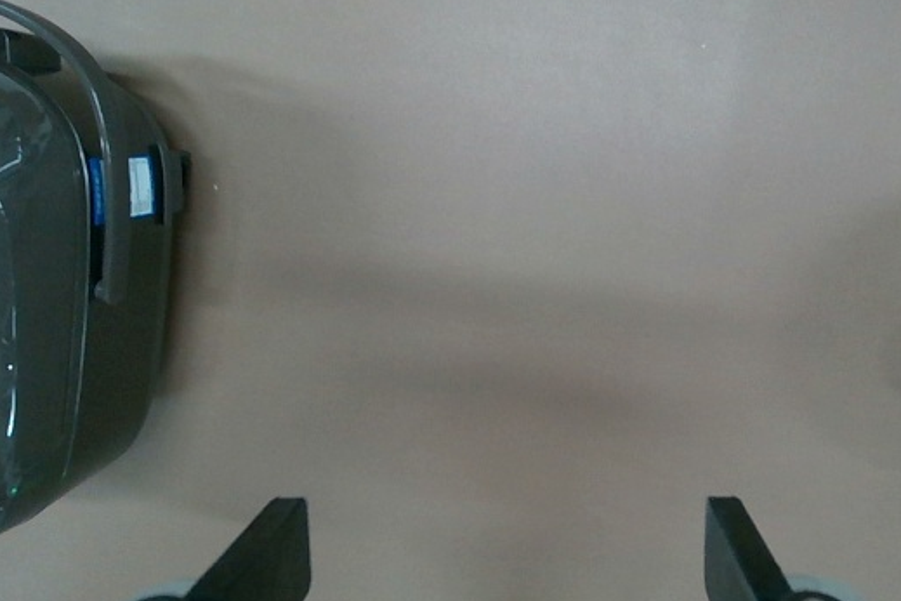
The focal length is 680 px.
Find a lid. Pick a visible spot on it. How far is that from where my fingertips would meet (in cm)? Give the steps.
Where the fingertips would meet: pixel (508, 512), depth: about 16.4 cm
Lid: pixel (37, 176), depth: about 43.2 cm
Ahead = object depth - fingertip depth = 43.2 - 16.4 = 26.8 cm
Right of the fingertips: about -32.3 cm
Down from the fingertips: about -11.5 cm
Total distance = sqrt(ahead^2 + right^2 + down^2) = sqrt(26.8^2 + (-32.3)^2 + (-11.5)^2) = 43.5 cm
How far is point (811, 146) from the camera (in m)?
0.574
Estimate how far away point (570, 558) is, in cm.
63.7
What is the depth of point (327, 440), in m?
0.625
